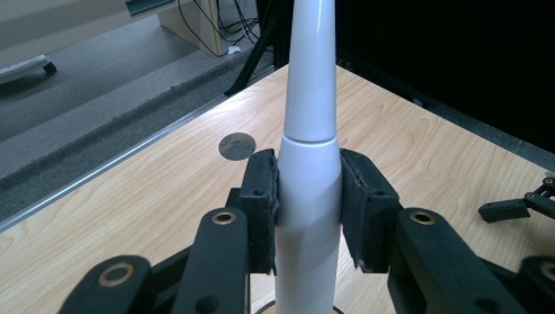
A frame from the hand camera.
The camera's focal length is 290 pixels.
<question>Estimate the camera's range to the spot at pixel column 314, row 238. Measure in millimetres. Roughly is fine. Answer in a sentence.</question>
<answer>Looking through the camera, the spot at pixel column 314, row 238 is about 96 mm away.</answer>
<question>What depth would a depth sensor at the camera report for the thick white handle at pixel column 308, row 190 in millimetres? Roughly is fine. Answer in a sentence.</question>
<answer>The z-distance from the camera to the thick white handle at pixel column 308, row 190 is 91 mm.</answer>
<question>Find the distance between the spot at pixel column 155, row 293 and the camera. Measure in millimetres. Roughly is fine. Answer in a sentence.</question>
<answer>From the viewpoint of this photo, the spot at pixel column 155, row 293 is 62 mm away.</answer>
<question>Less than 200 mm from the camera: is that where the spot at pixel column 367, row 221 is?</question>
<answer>Yes</answer>
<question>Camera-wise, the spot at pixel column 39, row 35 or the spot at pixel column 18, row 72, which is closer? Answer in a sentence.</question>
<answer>Looking at the spot at pixel column 39, row 35 and the spot at pixel column 18, row 72, what sits nearer the lens is the spot at pixel column 39, row 35.</answer>
